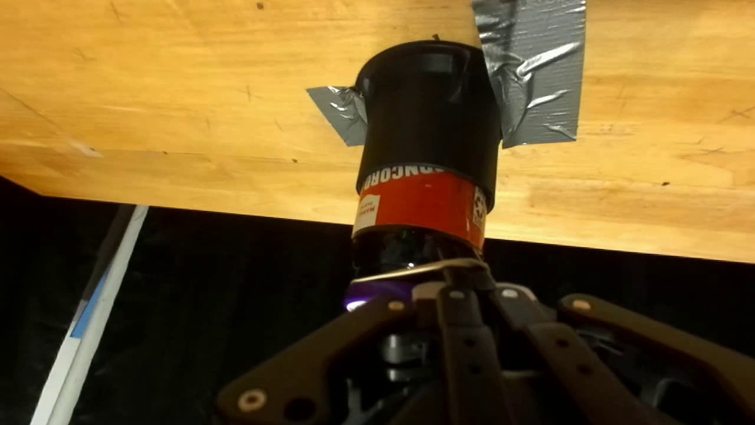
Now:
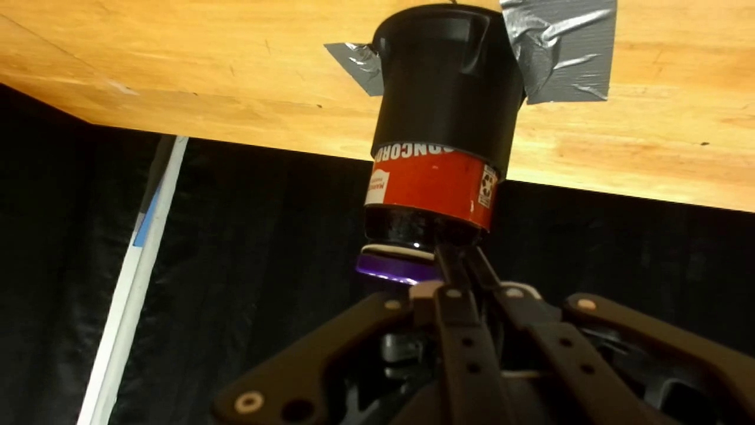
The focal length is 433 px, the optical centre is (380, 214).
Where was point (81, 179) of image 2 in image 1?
[21, 257]
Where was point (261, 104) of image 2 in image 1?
[233, 162]
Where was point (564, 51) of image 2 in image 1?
[537, 87]
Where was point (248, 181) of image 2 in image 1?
[208, 258]
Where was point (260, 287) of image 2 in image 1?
[217, 372]
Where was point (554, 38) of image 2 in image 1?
[528, 73]
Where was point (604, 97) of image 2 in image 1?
[573, 136]
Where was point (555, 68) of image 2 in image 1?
[529, 107]
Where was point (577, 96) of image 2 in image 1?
[548, 136]
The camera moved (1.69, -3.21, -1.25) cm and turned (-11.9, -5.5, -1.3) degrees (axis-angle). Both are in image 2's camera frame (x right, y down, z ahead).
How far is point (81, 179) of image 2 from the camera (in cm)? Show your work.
Same point in image 1: (21, 257)
Lens distortion: small
Corrected for the turn = (21, 257) rotated by (11.9, 5.5, 1.3) degrees = (85, 160)
Disparity in y = 160 − 179 = -19 px
Pixels from centre = 160 − 214 = -54 px
Depth = (focal length × move down − pixels from centre × move ahead) ÷ disparity = (433 × (-3.21) − (-54) × (-1.25)) ÷ (-19) = (-1389.93 − 67.5) ÷ (-19) = -1457.43 ÷ (-19) = 76.7 cm
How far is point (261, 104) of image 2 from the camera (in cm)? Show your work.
Same point in image 1: (233, 162)
Lens distortion: small
Corrected for the turn = (233, 162) rotated by (11.9, 5.5, 1.3) degrees = (275, 67)
Disparity in y = 67 − 104 = -37 px
Pixels from centre = 67 − 214 = -147 px
Depth = (focal length × move down − pixels from centre × move ahead) ÷ disparity = (433 × (-3.21) − (-147) × (-1.25)) ÷ (-37) = (-1389.93 − 183.75) ÷ (-37) = -1573.68 ÷ (-37) = 42.5 cm
